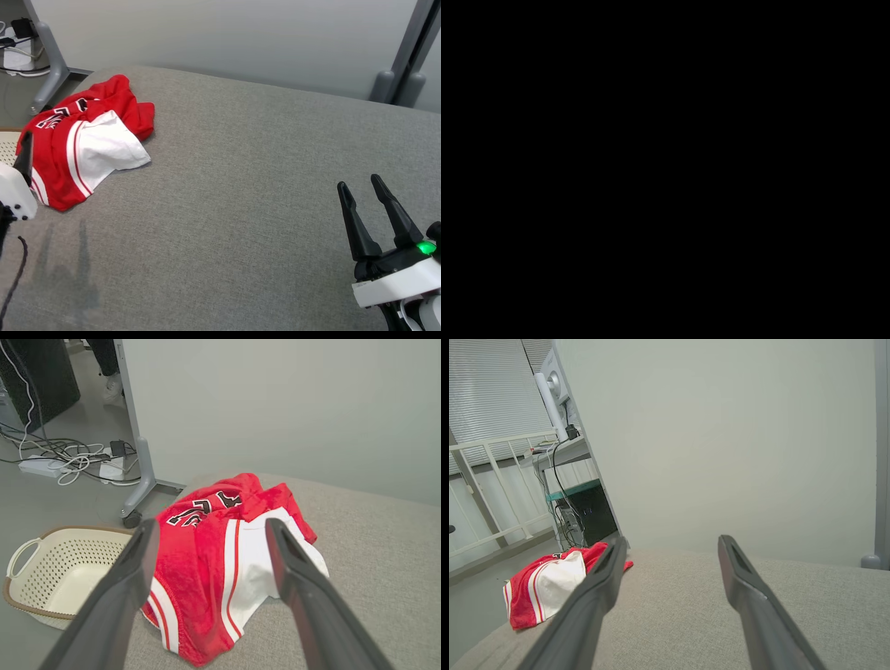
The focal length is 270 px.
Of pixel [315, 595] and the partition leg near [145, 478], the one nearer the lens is pixel [315, 595].
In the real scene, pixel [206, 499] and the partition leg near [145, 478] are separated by 26 in, point to point.
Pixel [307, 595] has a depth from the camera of 3 in.
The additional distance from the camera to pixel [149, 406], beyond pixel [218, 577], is 21 in.
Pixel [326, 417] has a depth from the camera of 25 in.
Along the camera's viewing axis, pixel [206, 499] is 11 in out.
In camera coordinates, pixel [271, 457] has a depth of 30 in.
